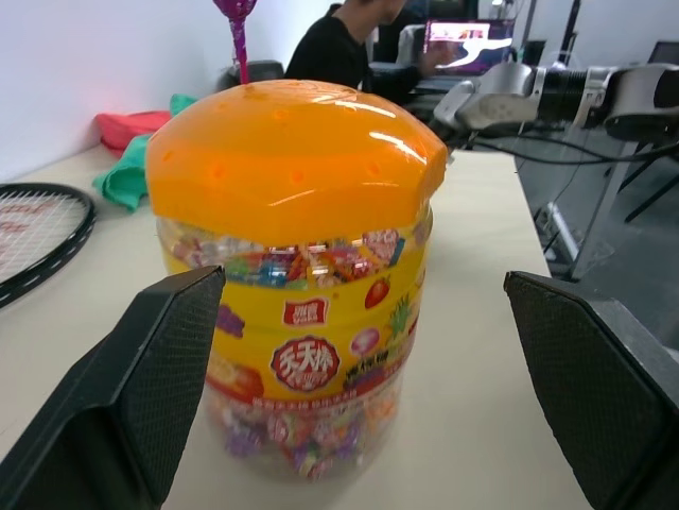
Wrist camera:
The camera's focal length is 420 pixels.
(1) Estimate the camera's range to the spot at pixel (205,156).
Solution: The distance between the lens and the spot at pixel (205,156) is 12.4 cm.
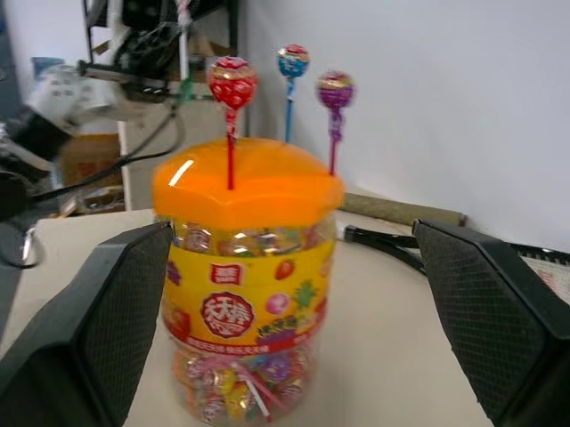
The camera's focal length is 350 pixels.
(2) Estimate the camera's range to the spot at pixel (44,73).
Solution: The distance between the lens and the spot at pixel (44,73) is 35.5 cm.
